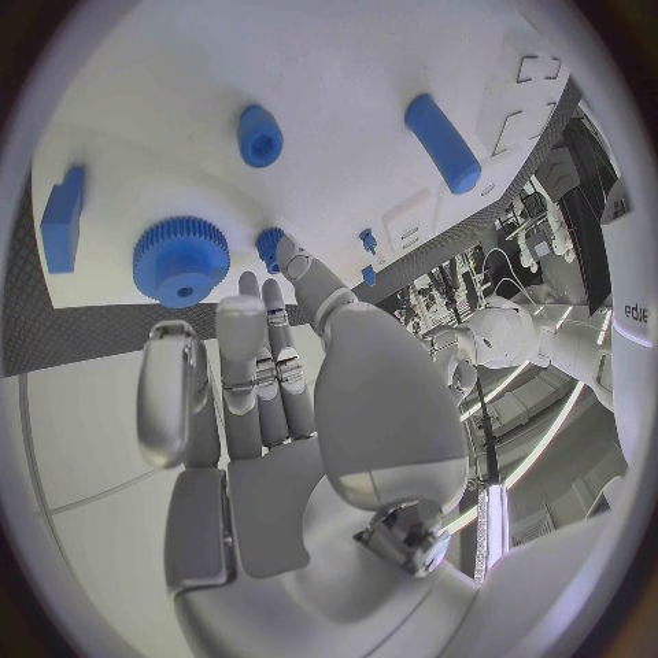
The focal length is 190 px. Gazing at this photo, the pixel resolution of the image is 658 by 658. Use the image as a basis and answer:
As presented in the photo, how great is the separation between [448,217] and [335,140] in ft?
0.782

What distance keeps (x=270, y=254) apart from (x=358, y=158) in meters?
0.072

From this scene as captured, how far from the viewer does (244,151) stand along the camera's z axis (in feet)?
0.140

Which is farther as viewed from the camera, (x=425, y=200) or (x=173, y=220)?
(x=425, y=200)

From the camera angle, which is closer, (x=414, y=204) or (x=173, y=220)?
(x=173, y=220)

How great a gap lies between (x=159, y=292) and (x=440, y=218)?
308 mm

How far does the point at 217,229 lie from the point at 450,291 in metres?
0.894

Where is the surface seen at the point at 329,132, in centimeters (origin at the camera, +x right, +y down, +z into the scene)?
(0.3, -7.2, 6.6)

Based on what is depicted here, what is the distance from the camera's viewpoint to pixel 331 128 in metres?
0.064

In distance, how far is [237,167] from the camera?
6.5 cm

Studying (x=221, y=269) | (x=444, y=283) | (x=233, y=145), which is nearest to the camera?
(x=233, y=145)

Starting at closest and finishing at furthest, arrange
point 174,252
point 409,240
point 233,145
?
1. point 233,145
2. point 174,252
3. point 409,240

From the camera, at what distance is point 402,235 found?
0.202 meters

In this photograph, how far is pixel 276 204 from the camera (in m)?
0.099

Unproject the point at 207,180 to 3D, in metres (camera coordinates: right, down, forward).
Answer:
(-0.054, -0.055, 0.066)

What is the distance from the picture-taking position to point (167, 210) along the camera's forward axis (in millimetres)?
65

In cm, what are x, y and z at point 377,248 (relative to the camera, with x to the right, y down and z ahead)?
(7.1, -8.5, 22.9)

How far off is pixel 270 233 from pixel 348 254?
0.119 meters

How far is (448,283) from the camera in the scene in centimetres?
72.6

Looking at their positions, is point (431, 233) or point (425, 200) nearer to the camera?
point (425, 200)

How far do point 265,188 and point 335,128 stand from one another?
0.140 ft

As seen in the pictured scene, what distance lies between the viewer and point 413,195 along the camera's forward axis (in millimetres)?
144

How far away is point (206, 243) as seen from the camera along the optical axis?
0.087 m
